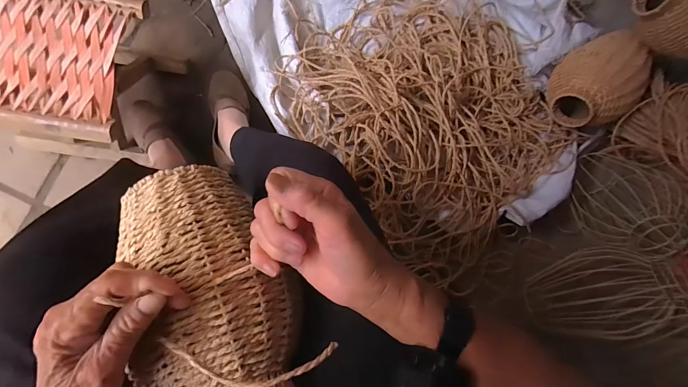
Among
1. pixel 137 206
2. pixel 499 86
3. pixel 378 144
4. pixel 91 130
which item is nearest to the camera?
pixel 137 206

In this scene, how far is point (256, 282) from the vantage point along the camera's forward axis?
28.4 centimetres

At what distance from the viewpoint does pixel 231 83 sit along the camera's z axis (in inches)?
29.01

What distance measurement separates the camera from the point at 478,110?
2.634 feet

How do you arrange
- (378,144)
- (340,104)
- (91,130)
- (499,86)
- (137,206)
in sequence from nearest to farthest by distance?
1. (137,206)
2. (91,130)
3. (378,144)
4. (340,104)
5. (499,86)

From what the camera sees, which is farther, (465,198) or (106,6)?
(465,198)

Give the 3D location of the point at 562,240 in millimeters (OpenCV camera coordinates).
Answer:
(598, 129, 900)

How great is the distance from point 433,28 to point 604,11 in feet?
1.386

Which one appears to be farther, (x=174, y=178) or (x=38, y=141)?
(x=38, y=141)

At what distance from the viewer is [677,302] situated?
0.621 m

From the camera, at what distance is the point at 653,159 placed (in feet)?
2.594

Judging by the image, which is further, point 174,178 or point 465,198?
point 465,198

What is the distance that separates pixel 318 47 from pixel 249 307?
719 mm

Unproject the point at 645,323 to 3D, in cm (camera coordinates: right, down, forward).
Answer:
(60.6, 26.3, 66.1)

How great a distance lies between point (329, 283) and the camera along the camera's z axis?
0.257m

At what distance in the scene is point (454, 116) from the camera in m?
0.750

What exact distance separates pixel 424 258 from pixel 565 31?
0.650m

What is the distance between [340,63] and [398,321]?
2.324 ft

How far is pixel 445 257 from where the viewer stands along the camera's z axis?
29.95 inches

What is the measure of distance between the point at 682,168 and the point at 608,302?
0.326 m

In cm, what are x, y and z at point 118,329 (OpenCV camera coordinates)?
(-15.1, 9.2, 21.8)

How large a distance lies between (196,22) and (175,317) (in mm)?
795

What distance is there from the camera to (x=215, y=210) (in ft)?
1.055
